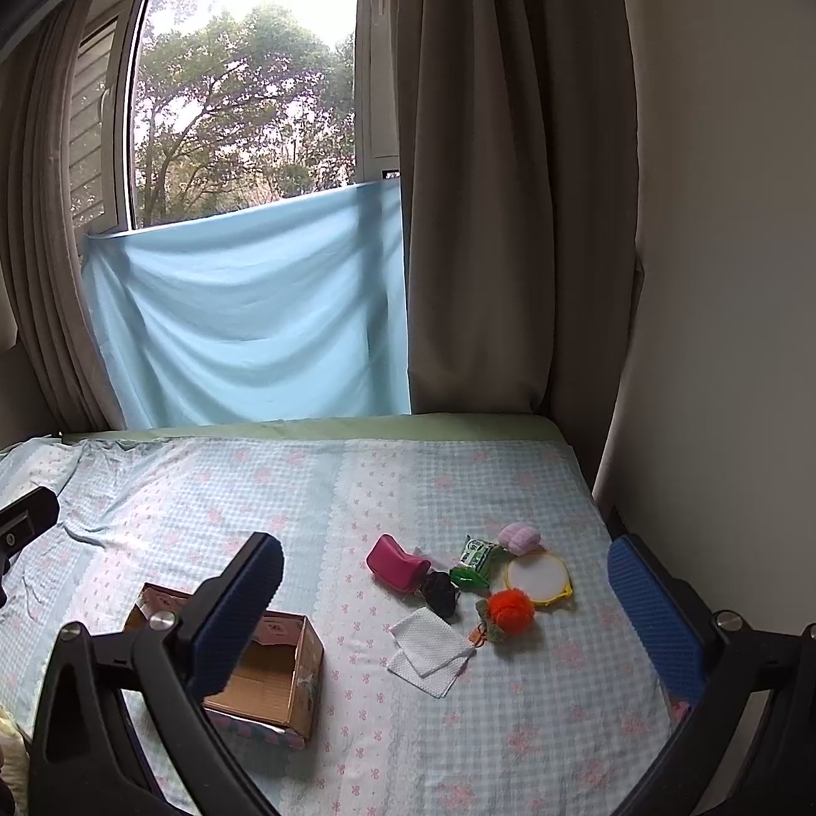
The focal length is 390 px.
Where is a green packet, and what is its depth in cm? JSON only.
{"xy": [478, 556], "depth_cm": 61.4}
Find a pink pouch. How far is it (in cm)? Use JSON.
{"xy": [397, 562], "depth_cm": 59.5}
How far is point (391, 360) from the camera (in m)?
1.19
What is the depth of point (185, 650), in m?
0.06
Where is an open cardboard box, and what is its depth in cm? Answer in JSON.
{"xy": [273, 678], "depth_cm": 45.0}
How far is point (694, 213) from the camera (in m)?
0.52
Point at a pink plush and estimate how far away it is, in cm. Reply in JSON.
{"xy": [521, 538], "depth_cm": 62.2}
